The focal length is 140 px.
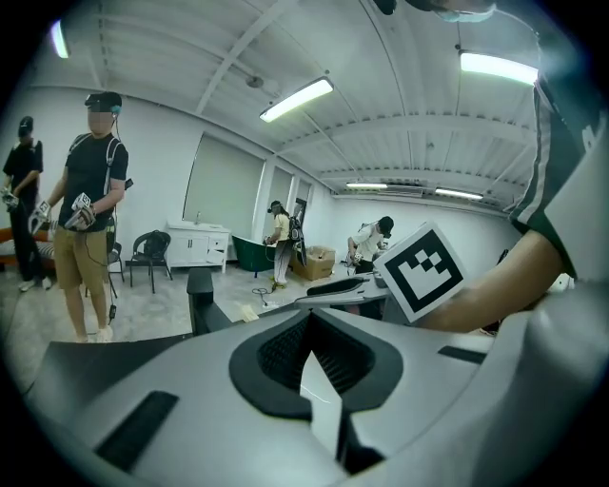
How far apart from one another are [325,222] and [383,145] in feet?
11.036

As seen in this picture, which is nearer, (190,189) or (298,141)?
(190,189)

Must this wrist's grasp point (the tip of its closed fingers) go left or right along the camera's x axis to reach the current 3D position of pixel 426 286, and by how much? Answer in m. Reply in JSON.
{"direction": "right", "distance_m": 0.090}

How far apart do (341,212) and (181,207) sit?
487.3 centimetres

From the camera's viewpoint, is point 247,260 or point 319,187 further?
point 319,187

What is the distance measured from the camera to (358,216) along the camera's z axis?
4.977 metres

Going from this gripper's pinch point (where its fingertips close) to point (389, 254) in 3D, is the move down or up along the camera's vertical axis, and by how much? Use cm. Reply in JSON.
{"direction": "up", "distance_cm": 4.2}

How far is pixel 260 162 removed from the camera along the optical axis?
312.0cm

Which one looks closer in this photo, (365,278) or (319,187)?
(365,278)

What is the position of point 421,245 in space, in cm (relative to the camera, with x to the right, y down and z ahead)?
(9.4, 0.4, 10.1)

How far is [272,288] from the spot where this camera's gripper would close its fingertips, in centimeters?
229.4

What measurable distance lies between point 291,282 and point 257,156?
2.921m

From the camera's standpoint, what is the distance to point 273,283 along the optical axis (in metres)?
2.383

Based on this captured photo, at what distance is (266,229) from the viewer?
3585mm

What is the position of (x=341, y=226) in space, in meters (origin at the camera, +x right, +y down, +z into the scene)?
(1.269, -0.537, 5.348)

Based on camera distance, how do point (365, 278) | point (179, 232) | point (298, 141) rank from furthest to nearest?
1. point (298, 141)
2. point (179, 232)
3. point (365, 278)

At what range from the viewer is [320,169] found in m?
4.126

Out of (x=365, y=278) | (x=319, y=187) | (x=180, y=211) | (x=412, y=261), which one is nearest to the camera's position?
(x=412, y=261)

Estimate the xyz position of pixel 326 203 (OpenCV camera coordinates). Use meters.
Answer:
(0.707, -1.404, 5.173)

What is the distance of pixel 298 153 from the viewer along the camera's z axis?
3.343m

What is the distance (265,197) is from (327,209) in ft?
8.660

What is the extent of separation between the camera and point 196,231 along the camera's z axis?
1.890 metres

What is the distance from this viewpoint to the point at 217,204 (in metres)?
2.585

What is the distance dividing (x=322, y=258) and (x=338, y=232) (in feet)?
8.239

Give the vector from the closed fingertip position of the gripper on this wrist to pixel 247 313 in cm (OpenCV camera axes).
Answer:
(-19.1, 16.9, 28.2)

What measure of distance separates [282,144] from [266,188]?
1133 millimetres

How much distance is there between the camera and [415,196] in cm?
352.7
